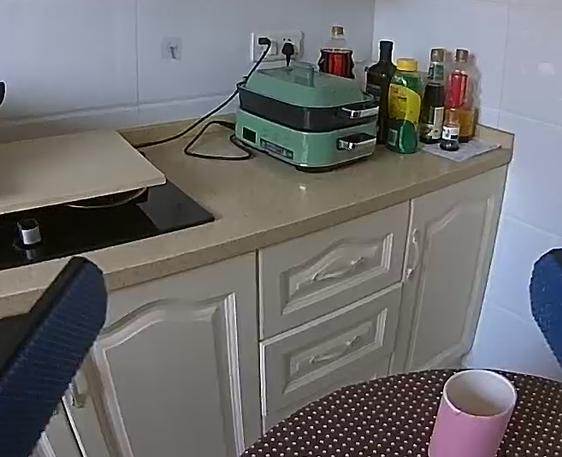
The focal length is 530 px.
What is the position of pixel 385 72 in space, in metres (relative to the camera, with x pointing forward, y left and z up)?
(1.277, -0.265, 0.392)

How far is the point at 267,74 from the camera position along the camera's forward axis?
48.79 inches

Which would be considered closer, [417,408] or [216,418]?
[417,408]

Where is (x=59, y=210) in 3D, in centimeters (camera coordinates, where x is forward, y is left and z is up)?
(93.0, 41.3, 1.7)

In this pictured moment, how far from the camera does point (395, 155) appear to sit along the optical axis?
128.8 centimetres

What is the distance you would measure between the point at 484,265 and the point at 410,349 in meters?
0.34

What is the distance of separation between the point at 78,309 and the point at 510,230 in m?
1.47

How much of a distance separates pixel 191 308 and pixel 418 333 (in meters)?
0.73

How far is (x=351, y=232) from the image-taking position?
1072mm

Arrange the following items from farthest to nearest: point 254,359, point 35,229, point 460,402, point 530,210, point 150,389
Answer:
point 530,210, point 254,359, point 150,389, point 35,229, point 460,402

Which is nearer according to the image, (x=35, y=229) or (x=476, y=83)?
(x=35, y=229)

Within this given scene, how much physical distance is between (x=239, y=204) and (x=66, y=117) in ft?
1.71

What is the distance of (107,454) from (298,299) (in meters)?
0.50

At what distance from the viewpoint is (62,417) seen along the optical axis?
0.84 metres

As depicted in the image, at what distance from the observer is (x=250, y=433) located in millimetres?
1143

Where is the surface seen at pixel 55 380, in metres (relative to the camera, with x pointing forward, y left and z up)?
(0.098, 0.046, -0.033)

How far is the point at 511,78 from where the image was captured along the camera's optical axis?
1270 mm

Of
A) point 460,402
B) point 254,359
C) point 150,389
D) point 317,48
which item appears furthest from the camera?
point 317,48

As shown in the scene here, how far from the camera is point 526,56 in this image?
121.3 cm

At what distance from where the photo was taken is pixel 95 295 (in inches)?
4.57

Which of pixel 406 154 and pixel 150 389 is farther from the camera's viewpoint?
pixel 406 154

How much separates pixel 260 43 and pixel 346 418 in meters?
1.09

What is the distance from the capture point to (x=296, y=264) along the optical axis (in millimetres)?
1016
